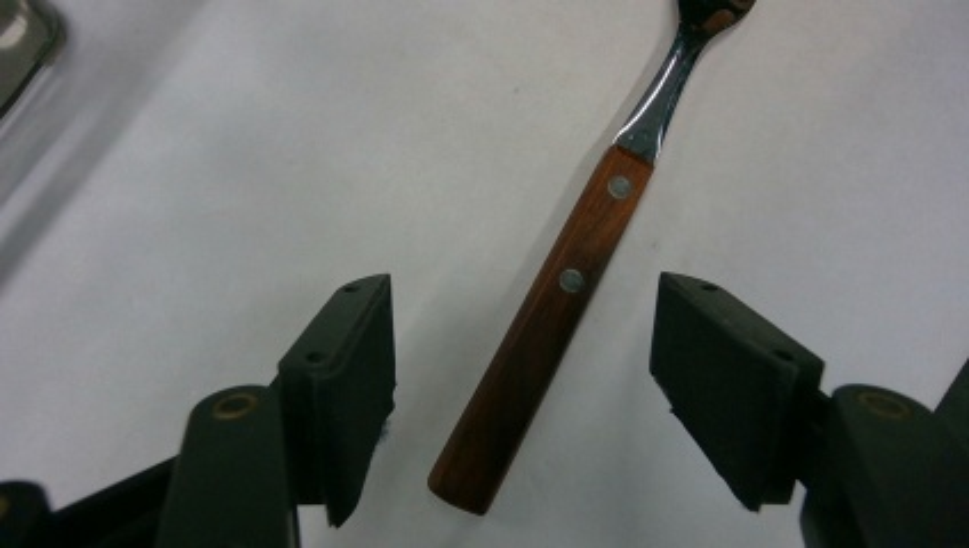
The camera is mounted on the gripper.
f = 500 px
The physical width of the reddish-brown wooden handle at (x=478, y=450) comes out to 1.4 centimetres.
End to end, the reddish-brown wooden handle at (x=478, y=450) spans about 9.7 centimetres.
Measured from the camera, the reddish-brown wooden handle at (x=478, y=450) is 12.0 centimetres away.
